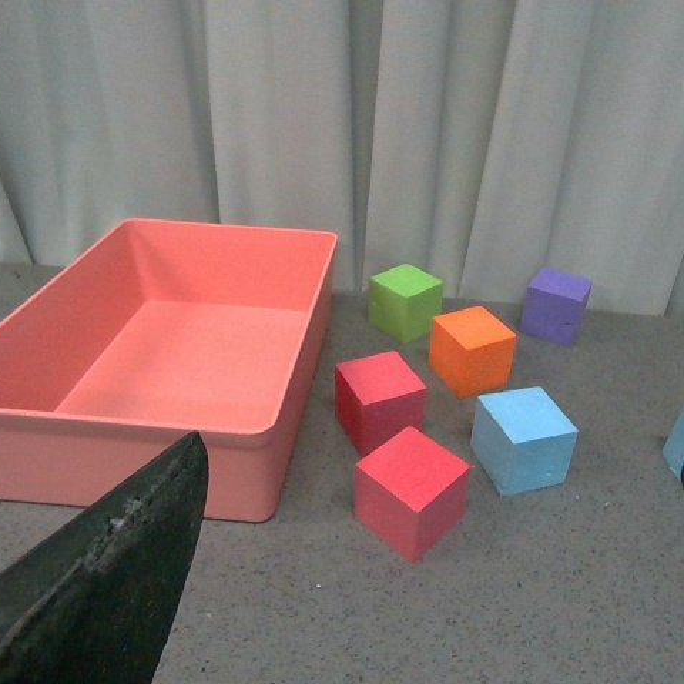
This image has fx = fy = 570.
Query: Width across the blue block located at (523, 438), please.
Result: 9.0 cm.
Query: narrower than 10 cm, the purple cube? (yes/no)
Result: Yes.
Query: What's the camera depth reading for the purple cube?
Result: 62.6 cm.
